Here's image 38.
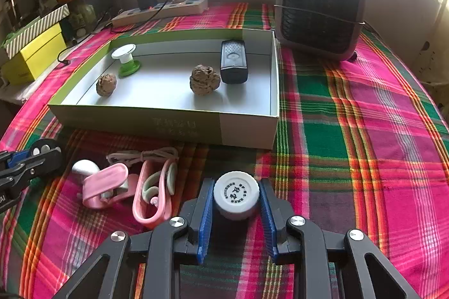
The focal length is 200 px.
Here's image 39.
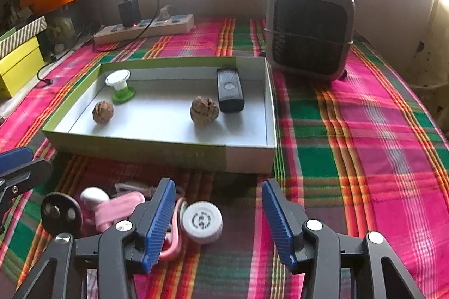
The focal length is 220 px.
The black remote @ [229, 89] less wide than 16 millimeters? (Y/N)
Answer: N
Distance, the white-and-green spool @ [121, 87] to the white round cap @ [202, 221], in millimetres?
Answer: 201 millimeters
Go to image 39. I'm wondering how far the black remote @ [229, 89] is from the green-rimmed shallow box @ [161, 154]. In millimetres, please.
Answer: 103 millimeters
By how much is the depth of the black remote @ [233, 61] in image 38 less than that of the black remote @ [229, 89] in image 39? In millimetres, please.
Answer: 45 millimeters
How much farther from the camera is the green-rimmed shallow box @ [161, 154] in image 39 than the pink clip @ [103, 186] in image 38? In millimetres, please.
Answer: 69 millimeters
